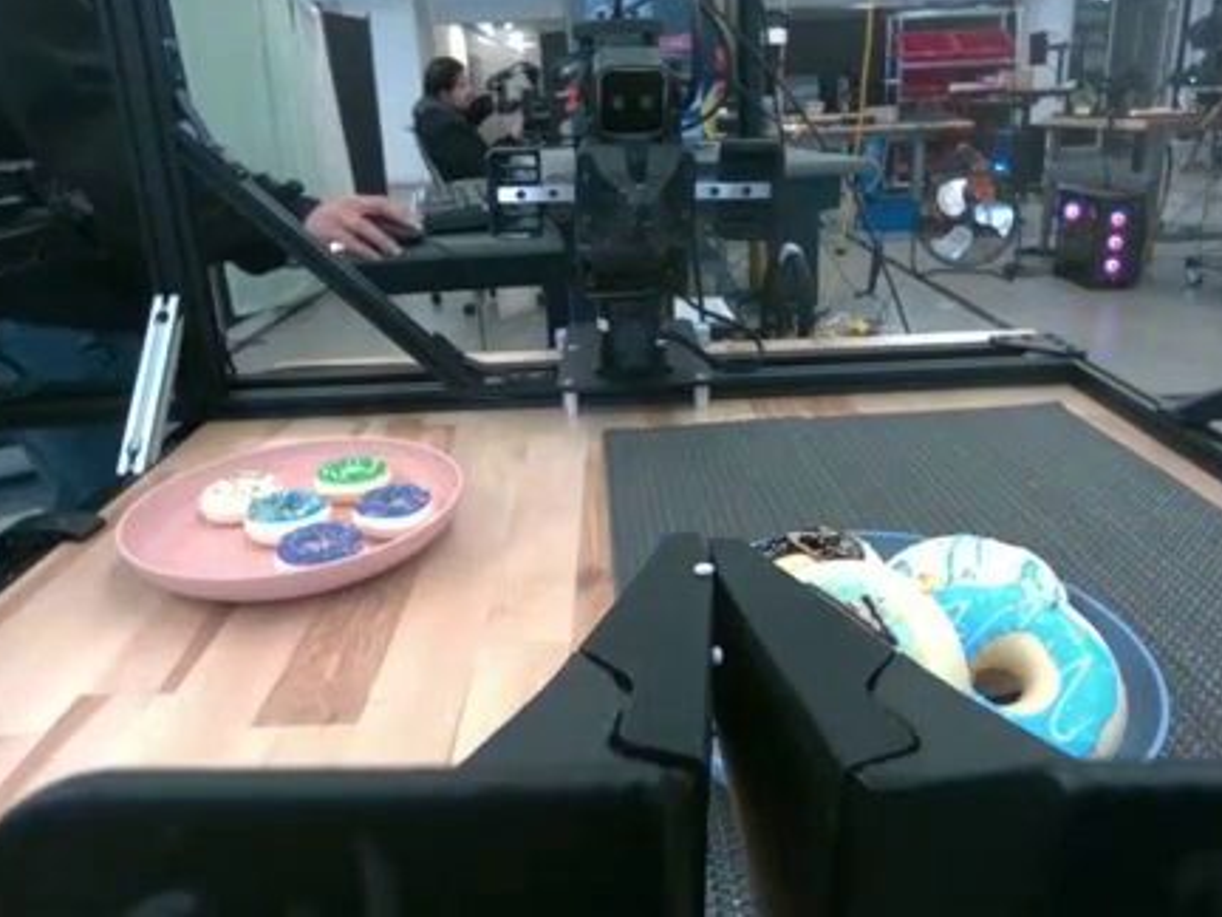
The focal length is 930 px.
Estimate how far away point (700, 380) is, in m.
0.760
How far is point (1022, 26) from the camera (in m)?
3.876
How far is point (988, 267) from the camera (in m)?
4.060
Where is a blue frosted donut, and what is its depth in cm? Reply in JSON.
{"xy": [321, 544], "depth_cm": 50.5}
